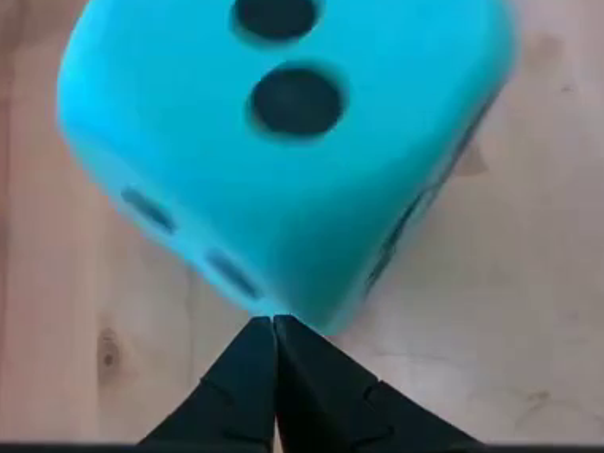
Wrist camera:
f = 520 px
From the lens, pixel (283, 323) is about 10.1 centimetres away.
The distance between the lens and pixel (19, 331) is 15.5 centimetres.
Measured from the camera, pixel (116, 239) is 16.7 centimetres away.
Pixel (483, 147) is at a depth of 18.1 centimetres.
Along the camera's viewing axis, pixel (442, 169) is 10.1 centimetres out.
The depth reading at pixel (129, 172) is 9.8 centimetres.
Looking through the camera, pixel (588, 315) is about 16.0 centimetres away.
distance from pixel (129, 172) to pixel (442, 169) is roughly 6.0 centimetres
